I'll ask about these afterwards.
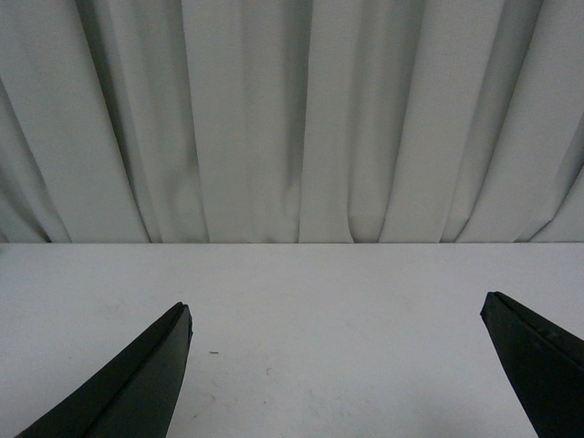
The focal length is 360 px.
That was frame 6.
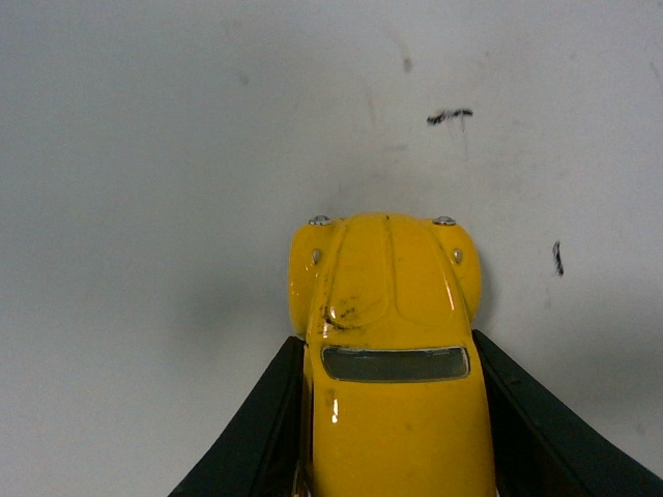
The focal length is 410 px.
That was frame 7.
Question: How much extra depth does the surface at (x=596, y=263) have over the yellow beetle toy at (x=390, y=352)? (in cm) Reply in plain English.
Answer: Along the depth axis, the surface at (x=596, y=263) lies beyond the yellow beetle toy at (x=390, y=352) by 3.8 centimeters.

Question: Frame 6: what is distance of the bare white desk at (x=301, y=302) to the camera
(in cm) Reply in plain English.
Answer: The depth of the bare white desk at (x=301, y=302) is 47.6 centimeters.

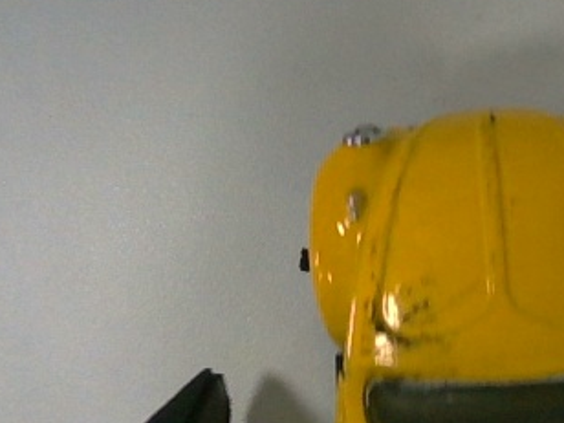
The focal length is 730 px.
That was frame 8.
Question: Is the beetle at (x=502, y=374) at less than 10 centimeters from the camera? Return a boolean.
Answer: True

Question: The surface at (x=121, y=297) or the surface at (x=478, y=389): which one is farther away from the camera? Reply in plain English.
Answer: Of the pair the surface at (x=121, y=297) and the surface at (x=478, y=389), the one farther out is the surface at (x=121, y=297).

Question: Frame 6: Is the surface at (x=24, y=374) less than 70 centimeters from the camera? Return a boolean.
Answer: True

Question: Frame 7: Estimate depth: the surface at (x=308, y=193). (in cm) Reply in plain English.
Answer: The z-distance from the camera to the surface at (x=308, y=193) is 12.3 centimeters.

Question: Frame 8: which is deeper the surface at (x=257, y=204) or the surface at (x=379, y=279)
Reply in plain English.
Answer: Of the surface at (x=257, y=204) and the surface at (x=379, y=279), the one sitting further away is the surface at (x=257, y=204).

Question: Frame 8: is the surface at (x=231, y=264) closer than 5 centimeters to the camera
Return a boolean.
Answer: False

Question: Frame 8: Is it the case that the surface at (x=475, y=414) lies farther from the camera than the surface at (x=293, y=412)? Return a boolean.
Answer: False

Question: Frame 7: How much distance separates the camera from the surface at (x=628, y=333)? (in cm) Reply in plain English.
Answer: The picture puts the surface at (x=628, y=333) at a depth of 11.7 centimeters.

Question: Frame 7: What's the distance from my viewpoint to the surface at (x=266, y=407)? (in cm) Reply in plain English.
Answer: The camera's distance to the surface at (x=266, y=407) comes out to 7.4 centimeters.

